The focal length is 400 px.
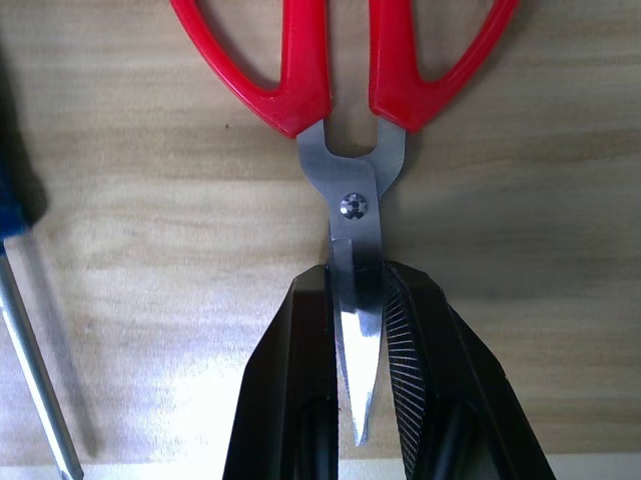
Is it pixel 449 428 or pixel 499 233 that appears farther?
pixel 499 233

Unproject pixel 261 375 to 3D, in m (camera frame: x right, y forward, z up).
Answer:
(-0.010, 0.066, -0.022)

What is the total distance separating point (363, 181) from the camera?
95mm

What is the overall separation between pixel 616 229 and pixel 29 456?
184 millimetres

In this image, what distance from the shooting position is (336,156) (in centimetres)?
9.4

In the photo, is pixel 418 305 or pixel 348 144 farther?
pixel 348 144

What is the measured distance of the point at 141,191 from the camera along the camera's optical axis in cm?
10.1

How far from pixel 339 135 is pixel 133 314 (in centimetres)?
7.5

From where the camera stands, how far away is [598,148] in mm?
100

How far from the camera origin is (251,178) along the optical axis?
10.1 centimetres

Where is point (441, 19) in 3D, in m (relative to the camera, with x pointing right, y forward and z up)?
(0.028, 0.091, 0.052)

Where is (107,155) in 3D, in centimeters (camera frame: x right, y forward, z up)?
(-5.4, 10.0, 2.2)

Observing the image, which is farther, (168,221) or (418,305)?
(168,221)

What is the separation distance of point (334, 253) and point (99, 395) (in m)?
0.083

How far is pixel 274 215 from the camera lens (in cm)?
10.3

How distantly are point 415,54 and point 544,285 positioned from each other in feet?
0.233

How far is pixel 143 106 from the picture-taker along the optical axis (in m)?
0.097

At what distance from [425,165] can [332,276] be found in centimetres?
3.6

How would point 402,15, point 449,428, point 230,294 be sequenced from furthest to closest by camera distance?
point 230,294 > point 402,15 > point 449,428

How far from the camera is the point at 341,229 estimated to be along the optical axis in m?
0.097

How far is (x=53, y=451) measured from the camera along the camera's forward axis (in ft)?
0.383

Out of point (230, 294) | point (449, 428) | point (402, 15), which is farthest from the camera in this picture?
point (230, 294)

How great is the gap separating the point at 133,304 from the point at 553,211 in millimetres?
117
